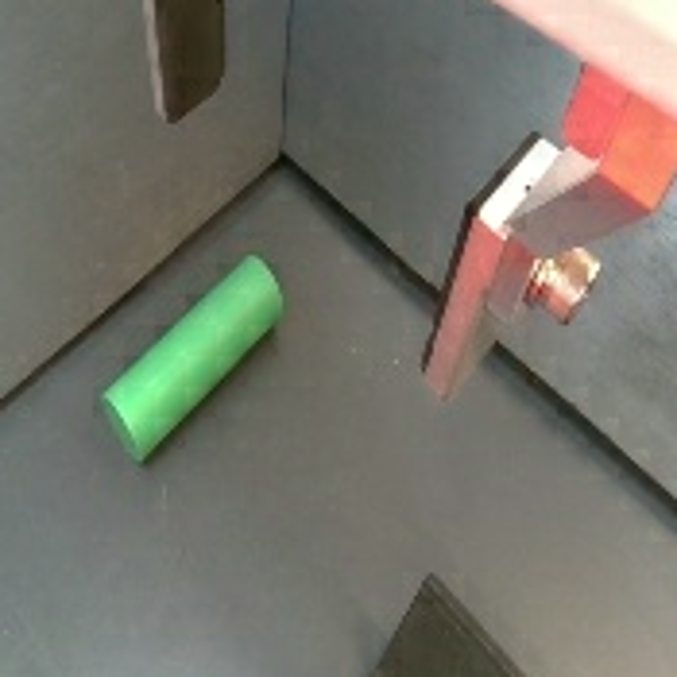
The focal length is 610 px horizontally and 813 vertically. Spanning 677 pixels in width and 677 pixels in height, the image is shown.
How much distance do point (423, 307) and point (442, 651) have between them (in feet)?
0.525

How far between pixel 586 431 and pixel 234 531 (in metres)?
0.191

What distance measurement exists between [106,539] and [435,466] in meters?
0.167

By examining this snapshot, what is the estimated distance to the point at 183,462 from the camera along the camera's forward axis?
30.7cm

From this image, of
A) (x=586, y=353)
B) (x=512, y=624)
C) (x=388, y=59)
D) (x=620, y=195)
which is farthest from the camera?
(x=388, y=59)

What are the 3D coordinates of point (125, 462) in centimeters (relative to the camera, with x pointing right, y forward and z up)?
(-11.0, 30.3, -4.8)

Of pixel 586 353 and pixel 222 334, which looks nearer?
pixel 222 334

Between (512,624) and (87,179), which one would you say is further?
(87,179)

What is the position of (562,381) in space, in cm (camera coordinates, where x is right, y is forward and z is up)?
(11.8, 33.6, -1.7)

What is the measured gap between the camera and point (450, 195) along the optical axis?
1.183 ft

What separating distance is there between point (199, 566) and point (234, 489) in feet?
0.112

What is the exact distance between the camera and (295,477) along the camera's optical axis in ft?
1.014

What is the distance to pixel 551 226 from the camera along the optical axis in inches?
4.27

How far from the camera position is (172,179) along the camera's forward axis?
35.7cm

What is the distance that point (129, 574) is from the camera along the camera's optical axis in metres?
0.277

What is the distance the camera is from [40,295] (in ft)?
1.025

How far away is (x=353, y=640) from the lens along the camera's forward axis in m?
0.276

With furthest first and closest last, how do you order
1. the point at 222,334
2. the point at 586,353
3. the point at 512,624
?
the point at 586,353
the point at 222,334
the point at 512,624

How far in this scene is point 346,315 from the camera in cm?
36.0

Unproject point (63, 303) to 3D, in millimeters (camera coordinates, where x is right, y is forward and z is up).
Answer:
(-152, 320, 14)

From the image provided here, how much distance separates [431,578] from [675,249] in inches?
6.95

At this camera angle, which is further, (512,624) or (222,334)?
(222,334)

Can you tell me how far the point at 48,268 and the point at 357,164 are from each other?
0.191m
